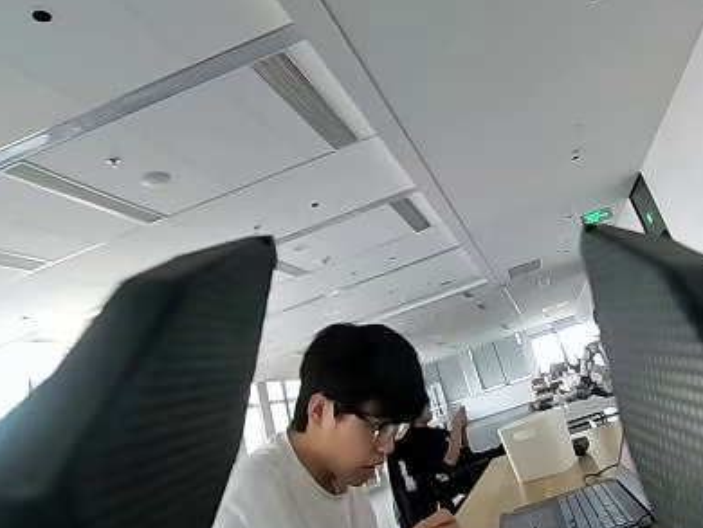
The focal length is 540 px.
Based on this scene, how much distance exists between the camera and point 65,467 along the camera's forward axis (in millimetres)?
56

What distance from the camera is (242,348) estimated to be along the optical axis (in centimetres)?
9.1

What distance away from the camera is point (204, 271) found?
78mm

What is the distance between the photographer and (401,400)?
1.052 m

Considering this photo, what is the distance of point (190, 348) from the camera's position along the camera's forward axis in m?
0.074

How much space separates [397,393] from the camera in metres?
1.047

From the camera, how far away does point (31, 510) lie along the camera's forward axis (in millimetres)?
53

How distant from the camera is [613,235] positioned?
0.084m
